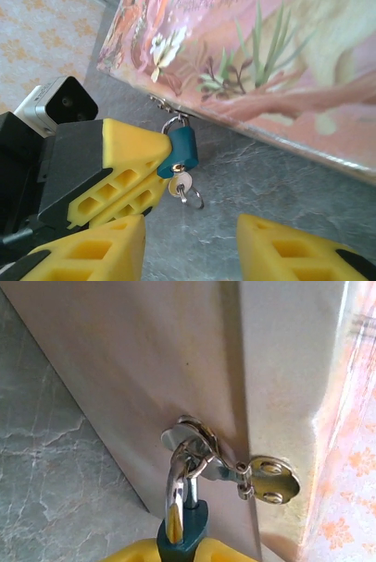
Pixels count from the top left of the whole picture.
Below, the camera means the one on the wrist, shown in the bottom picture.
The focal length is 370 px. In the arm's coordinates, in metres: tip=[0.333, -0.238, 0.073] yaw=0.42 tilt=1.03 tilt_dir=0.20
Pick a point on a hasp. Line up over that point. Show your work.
Hasp: at (251, 475)
Going straight down, the gripper lands at: (20, 475)
Offset right in the image: about 0.016 m
Offset up in the image: about 0.022 m
Image right, in the arm's axes = (cos(yaw), sin(yaw)) = (cos(0.42), sin(0.42)) = (0.913, 0.408)
Image up, in the arm's axes = (-sin(yaw), cos(yaw)) = (-0.408, 0.913)
Move = offset right * image right + offset up * image up = 0.016 * (0.913, 0.408) + 0.022 * (-0.408, 0.913) = (0.006, 0.027) m
New position = tip + move = (0.333, -0.238) + (0.006, 0.027) = (0.339, -0.211) m
Length of the move = sqrt(0.006^2 + 0.027^2) = 0.028 m
Already lined up (within 0.02 m)? 0.028 >= 0.02, so no
